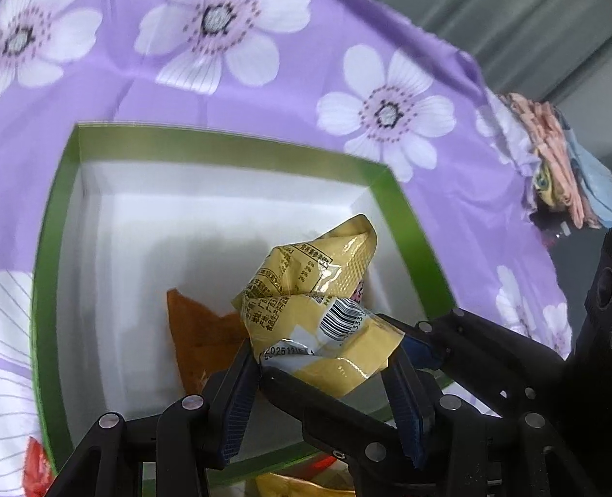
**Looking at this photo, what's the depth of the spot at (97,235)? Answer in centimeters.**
The depth is 17.4 centimeters.

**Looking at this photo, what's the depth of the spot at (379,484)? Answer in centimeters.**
The depth is 6.5 centimeters.

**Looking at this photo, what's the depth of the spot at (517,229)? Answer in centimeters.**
The depth is 60.7 centimeters.

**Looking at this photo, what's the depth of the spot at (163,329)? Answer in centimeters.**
The depth is 16.9 centimeters.

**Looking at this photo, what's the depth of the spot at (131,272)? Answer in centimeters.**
The depth is 17.6 centimeters.

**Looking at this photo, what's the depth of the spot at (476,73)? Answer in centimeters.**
The depth is 38.3 centimeters.

